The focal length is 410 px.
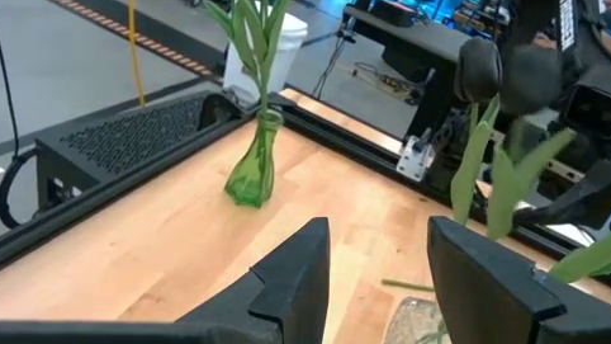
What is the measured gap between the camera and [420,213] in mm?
690

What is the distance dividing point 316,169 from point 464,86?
44.2 cm

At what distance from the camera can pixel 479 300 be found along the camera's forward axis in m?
0.07

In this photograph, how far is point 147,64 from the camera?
288.4cm

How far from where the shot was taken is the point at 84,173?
95.3cm

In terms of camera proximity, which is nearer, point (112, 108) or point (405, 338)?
point (405, 338)

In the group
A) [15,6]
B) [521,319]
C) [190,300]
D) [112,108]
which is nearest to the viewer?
[521,319]

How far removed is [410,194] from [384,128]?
2463 mm

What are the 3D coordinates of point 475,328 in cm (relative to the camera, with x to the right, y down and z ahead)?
(3.2, 2.9, 7.4)

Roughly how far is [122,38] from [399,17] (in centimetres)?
249.1

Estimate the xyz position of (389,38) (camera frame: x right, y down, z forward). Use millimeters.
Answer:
(265, -417, 1267)

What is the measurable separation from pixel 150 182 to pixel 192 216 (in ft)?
0.26

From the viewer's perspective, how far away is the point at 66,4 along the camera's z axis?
327.6cm

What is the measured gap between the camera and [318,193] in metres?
0.65

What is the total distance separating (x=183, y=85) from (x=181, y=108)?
5.172 ft

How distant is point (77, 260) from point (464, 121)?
58.2 cm

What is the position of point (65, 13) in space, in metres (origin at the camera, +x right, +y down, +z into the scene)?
(-1.759, -1.166, 3.144)

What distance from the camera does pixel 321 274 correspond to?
92 millimetres

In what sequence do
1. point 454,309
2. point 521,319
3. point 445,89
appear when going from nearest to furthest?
1. point 521,319
2. point 454,309
3. point 445,89

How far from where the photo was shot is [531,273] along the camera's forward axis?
2.72 inches

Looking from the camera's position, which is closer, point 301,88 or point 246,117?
point 246,117

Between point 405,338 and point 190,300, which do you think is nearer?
point 405,338

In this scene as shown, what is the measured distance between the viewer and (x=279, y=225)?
561 millimetres
